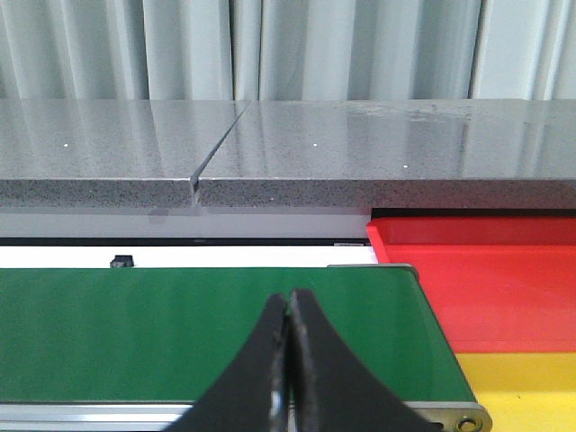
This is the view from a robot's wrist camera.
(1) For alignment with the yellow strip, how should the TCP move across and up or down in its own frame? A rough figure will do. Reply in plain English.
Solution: That's 7 inches to the right and 7 inches down.
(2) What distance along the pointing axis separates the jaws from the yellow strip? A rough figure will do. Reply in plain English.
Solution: 7 inches.
